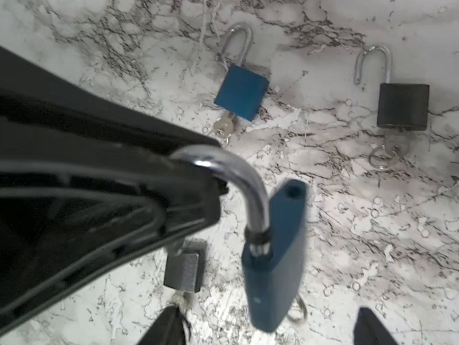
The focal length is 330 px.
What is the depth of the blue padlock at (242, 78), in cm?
27.6
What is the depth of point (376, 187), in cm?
23.0
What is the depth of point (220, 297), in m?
0.253
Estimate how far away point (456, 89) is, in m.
0.224
